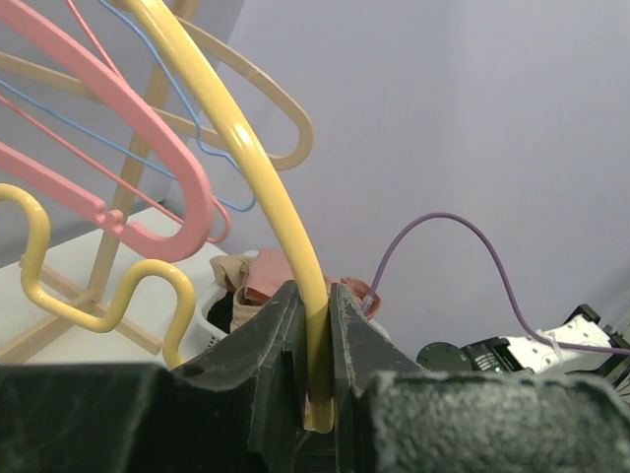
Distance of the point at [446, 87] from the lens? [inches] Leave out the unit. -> 32.6
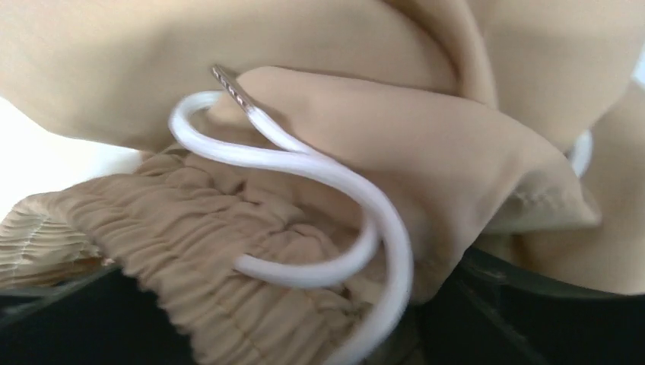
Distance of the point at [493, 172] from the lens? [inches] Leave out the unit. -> 3.3
